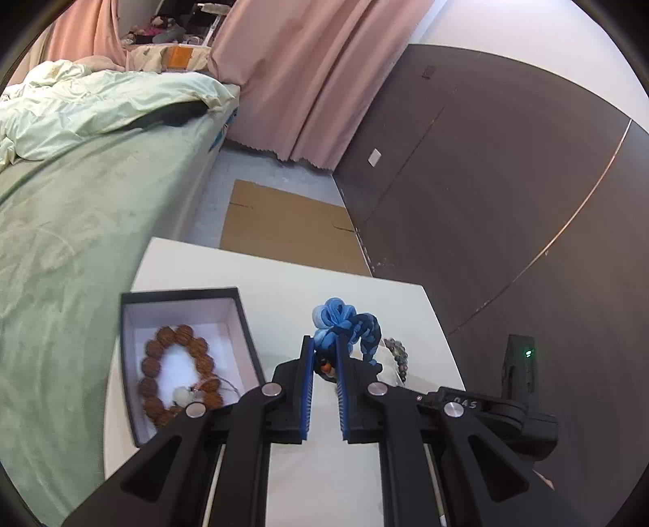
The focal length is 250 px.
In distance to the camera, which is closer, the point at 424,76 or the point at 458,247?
the point at 458,247

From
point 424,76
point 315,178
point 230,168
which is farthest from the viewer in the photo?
point 315,178

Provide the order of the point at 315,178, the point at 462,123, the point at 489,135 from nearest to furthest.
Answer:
the point at 489,135
the point at 462,123
the point at 315,178

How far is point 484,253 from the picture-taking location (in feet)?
2.171

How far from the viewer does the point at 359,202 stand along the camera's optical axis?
1.382 metres

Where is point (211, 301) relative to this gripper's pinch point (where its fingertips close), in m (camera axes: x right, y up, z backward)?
(-0.098, 0.014, -0.071)

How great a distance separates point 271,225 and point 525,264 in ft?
3.332

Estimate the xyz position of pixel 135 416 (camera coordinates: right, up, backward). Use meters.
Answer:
(-0.128, -0.094, -0.111)

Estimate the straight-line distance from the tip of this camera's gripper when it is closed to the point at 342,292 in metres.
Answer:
0.221

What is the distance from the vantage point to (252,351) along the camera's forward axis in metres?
0.183

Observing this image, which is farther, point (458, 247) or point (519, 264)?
point (458, 247)

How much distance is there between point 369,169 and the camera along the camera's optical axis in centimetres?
133.4

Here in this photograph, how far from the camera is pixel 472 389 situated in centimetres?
61.1

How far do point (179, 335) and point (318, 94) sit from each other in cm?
156.8

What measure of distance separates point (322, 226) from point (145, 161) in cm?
98.7

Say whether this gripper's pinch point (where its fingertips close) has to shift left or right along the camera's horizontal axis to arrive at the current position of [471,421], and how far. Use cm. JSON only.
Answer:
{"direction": "right", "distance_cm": 4.5}

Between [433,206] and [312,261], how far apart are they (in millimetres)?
554

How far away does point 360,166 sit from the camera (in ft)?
4.684

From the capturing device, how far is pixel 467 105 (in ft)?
2.329

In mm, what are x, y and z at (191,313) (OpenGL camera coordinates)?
(-121, -32, -202)

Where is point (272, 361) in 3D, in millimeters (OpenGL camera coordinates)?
(-53, -85, -240)

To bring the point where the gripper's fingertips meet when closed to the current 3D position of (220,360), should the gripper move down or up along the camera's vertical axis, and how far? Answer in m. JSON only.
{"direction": "down", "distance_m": 0.044}

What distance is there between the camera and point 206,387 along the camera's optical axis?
0.178m

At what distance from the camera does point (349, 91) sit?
4.023 ft

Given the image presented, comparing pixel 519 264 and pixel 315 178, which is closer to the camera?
pixel 519 264

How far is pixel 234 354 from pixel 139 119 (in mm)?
622

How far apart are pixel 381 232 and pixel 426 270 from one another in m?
0.356
